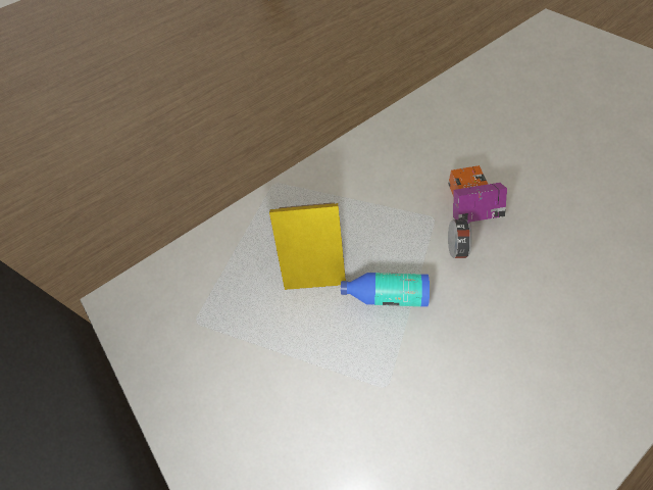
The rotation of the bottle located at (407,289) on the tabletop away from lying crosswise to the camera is 5 degrees.
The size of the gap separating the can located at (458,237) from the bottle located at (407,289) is 7.9 centimeters.
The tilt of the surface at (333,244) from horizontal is 65 degrees.
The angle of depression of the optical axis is 56 degrees.
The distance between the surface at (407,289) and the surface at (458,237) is 16.1 centimeters.
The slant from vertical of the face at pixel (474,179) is 90 degrees.
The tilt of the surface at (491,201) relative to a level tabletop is 64 degrees.
